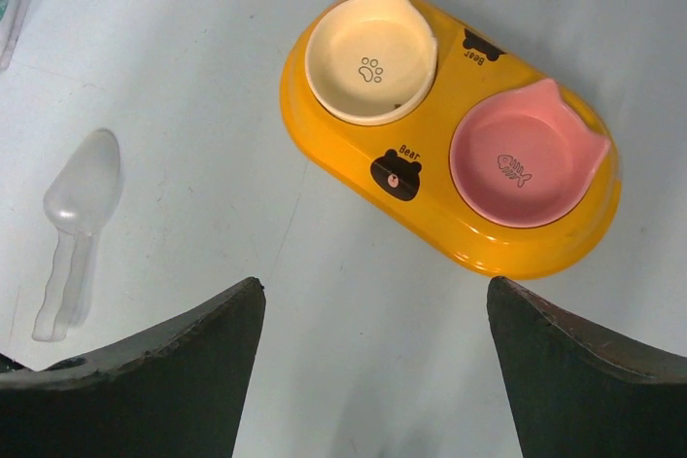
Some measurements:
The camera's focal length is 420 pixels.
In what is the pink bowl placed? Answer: The pink bowl is set in a yellow holder decorated with bear faces.
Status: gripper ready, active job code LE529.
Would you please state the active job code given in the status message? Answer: The active job code is LE529.
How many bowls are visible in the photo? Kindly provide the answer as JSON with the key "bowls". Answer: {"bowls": 2}
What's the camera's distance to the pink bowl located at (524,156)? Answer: 40.4cm.
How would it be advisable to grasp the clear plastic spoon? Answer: Gently, by its handle.
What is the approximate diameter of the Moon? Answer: About 3,474 kilometres.
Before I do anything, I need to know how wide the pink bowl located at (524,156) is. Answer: About 12.7cm, judging by the image.
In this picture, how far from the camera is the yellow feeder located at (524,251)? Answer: Roughly 37.9cm.
